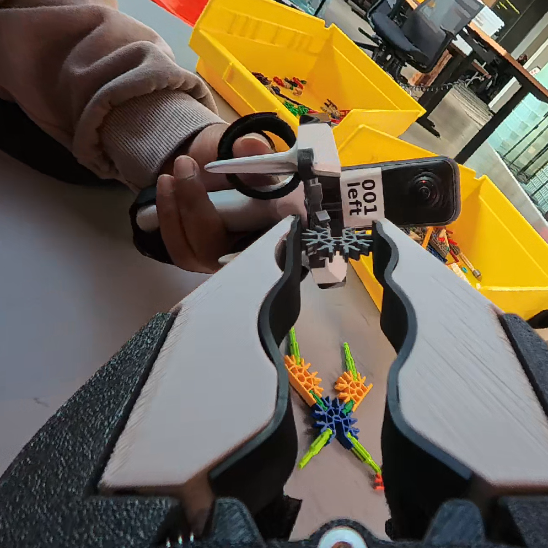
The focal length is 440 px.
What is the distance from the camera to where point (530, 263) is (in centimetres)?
54.5

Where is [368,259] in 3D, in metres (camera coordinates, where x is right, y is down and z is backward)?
(0.097, -0.015, -0.424)

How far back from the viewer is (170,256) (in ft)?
0.862

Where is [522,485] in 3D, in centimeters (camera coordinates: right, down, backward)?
(3.6, 3.0, -5.9)

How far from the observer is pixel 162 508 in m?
0.064

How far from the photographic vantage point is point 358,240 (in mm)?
159

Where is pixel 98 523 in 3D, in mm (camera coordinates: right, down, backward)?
(-22, 33, -63)

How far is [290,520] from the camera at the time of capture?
24.1cm

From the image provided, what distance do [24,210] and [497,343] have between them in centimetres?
29.5

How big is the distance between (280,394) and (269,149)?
14.9 cm

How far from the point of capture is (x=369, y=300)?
427mm

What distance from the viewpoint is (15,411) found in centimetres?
22.3

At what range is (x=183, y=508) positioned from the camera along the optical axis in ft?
0.213

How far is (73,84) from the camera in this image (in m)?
0.299
